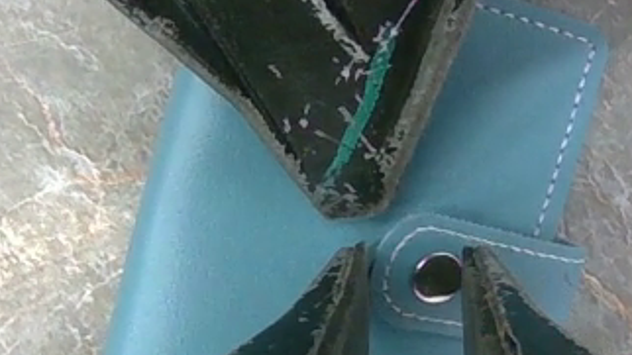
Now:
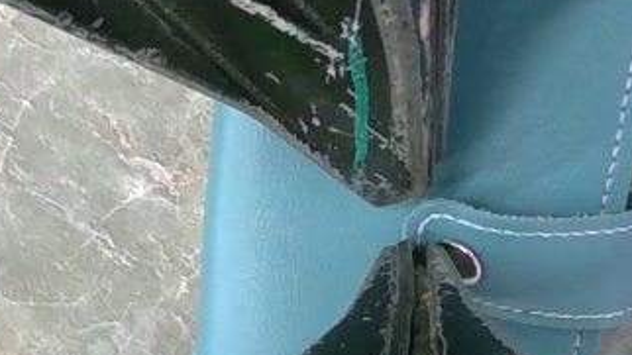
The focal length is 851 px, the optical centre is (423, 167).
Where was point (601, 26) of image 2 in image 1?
[561, 85]
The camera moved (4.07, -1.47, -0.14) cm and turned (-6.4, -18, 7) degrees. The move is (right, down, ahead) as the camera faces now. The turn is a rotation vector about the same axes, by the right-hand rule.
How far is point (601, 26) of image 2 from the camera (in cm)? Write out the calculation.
In image 1: (561, 85)
Lens distortion: small
With the camera's turn undone = (561, 85) rotated by (6.4, 18, -7) degrees = (847, -64)
Shift in x = 847 - 601 = 246 px
Pixels from centre = 847 - 423 = 424 px
Depth = (focal length · move right - pixels from centre · move ahead) / shift = (851 · 4.07 - 424 · (-0.14)) / 246 = (3463.57 - (-59.36)) / 246 = 3522.93 / 246 = 14.3 cm
